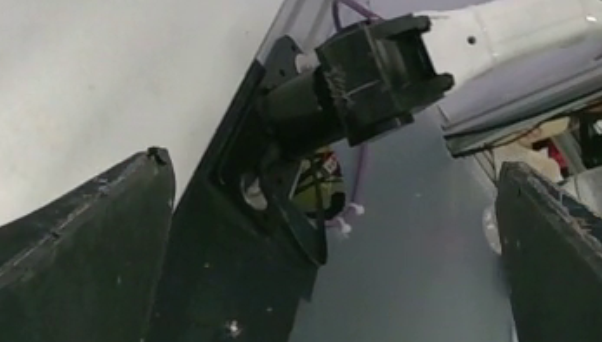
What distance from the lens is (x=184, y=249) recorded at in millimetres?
504

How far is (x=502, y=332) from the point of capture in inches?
34.07

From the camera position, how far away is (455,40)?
0.540 meters

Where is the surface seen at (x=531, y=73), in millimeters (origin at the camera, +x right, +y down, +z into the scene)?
(281, -118, 889)

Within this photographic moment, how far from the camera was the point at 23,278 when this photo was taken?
0.092 metres

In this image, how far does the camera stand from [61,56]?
473 mm

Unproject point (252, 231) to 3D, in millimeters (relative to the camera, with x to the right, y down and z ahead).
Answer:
(-34, 43, 561)

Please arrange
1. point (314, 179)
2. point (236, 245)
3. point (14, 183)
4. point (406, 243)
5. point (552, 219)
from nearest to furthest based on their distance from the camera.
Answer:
point (552, 219)
point (14, 183)
point (236, 245)
point (314, 179)
point (406, 243)

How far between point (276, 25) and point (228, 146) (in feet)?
0.567

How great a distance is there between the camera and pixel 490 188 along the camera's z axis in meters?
0.985

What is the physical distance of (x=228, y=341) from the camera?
1.662 ft

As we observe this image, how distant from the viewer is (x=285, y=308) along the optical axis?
1.849 ft

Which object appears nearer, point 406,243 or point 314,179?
point 314,179

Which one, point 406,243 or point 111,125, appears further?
point 406,243

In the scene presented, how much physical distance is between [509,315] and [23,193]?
0.644 m

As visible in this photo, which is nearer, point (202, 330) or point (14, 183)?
point (14, 183)

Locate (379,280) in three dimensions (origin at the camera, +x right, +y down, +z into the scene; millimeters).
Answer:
(72, 97, 688)

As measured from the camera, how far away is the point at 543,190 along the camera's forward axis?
119mm

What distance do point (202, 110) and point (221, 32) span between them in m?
0.086

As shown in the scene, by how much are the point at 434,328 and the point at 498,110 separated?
30.1 cm

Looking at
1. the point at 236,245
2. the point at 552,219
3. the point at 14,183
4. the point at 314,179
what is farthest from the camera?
the point at 314,179

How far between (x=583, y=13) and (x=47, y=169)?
1.311ft

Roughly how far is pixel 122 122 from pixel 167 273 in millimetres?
101
